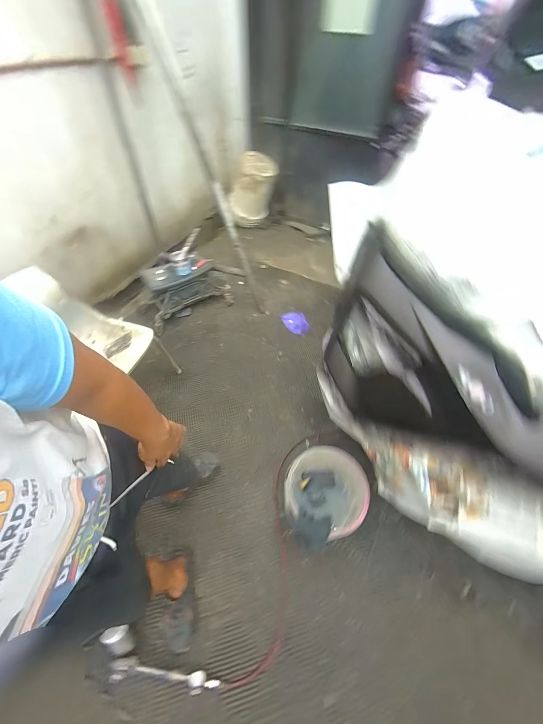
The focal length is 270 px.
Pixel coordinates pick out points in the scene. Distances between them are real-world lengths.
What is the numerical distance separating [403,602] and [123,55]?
2.871 m

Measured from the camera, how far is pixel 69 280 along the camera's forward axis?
1.855 m

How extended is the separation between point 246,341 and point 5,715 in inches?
67.92

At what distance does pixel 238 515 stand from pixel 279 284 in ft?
5.506

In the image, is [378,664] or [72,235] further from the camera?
[72,235]

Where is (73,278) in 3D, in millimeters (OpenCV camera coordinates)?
(-1360, -575, 1863)

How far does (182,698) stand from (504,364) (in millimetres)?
1396

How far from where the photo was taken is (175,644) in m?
0.959

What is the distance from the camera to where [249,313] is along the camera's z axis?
1.992 meters

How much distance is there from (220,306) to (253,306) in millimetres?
246

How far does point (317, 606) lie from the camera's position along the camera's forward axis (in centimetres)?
102.8

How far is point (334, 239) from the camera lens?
1420 mm

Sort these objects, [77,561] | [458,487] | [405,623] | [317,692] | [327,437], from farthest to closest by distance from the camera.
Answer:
[327,437] > [405,623] > [317,692] > [458,487] > [77,561]

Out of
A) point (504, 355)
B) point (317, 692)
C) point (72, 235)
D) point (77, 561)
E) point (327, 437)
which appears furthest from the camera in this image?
point (72, 235)

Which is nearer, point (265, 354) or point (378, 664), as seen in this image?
point (378, 664)

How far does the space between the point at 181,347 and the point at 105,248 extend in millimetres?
881

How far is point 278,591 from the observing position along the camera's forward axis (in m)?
1.070

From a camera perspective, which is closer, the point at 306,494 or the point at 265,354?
the point at 306,494

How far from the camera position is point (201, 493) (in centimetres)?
128.0

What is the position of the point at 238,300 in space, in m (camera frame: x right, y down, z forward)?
(-0.250, -0.458, 2.039)

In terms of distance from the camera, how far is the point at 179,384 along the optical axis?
161.6 cm

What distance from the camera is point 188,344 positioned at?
1.858 m

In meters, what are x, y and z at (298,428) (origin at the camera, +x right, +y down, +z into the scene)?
(0.145, 0.359, 1.464)
